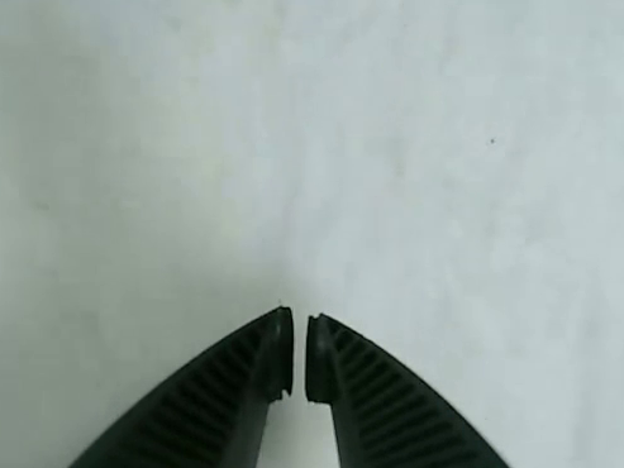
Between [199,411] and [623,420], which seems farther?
[623,420]

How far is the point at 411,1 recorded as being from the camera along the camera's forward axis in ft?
0.503

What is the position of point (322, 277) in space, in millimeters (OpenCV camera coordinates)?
(3, 11, 141)

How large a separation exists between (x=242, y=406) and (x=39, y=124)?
0.316ft

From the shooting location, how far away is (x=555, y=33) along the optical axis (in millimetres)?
150

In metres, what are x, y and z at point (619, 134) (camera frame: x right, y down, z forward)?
(0.078, -0.025, 0.144)

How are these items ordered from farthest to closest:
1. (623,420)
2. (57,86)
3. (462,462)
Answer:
(57,86)
(623,420)
(462,462)

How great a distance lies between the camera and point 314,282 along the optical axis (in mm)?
141

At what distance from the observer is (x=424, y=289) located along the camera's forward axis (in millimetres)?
140

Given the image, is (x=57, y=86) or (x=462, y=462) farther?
(x=57, y=86)

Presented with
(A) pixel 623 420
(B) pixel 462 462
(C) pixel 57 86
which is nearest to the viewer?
(B) pixel 462 462

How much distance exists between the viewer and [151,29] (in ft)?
0.508

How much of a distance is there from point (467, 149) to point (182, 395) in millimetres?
91

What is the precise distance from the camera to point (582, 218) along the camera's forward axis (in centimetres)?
14.1

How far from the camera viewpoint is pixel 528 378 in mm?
134

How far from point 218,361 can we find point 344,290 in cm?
4.0

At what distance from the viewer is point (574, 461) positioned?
0.130 meters

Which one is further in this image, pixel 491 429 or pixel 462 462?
pixel 491 429

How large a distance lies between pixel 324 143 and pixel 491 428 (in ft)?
0.267

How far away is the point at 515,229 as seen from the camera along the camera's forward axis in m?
0.141

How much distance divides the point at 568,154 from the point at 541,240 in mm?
24

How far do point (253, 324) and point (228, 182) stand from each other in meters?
0.041

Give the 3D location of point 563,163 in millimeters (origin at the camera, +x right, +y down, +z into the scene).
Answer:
(64, -18, 144)
